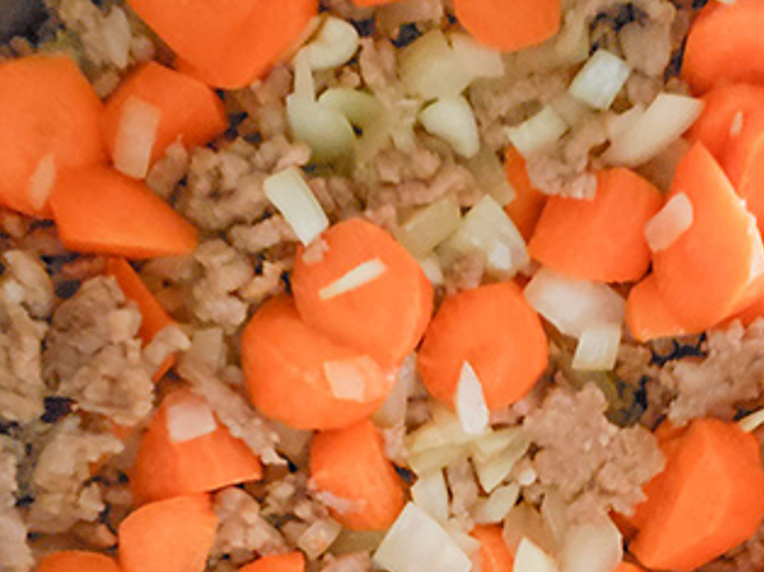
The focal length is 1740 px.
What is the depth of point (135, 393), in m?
0.32
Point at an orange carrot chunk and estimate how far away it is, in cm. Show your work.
Location: (711, 249)
Opposite edges: (704, 147), (711, 327)
Size in pixels = sqrt((711 - 704)^2 + (327 - 147)^2) = 180 px
Real size: about 3.4 cm
Depth = focal length * real size / size in pixels = 1740 * 3.4 / 180 = 32.9 cm
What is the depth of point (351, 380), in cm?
32.7
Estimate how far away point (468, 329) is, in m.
0.33
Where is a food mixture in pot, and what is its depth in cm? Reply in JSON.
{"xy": [417, 395], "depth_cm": 34.2}
